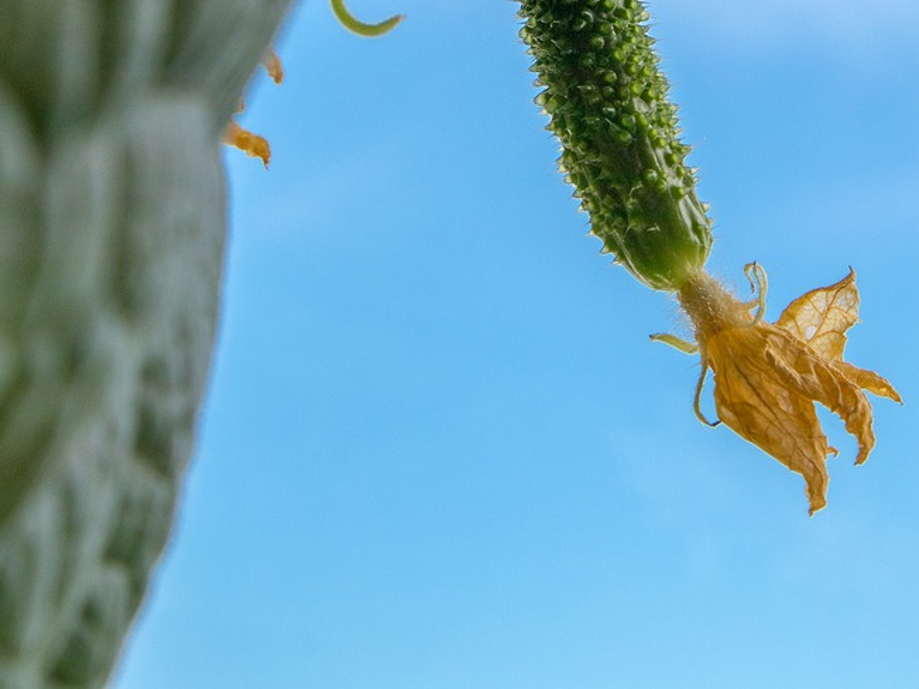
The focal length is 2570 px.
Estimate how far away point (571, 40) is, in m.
0.33
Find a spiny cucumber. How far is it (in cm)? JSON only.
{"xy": [604, 76], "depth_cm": 32.8}
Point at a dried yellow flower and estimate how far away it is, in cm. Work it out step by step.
Pixel: (784, 372)
Edges: (702, 274), (860, 462)
Size in pixels = √((860 − 702)² + (462 − 274)²) = 246 px
True size ≈ 3.3 cm
Distance from the camera = focal length × true size ÷ size in pixels = 2570 × 3.3 ÷ 246 = 34.5 cm
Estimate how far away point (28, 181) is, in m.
0.17
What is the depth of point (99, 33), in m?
0.17
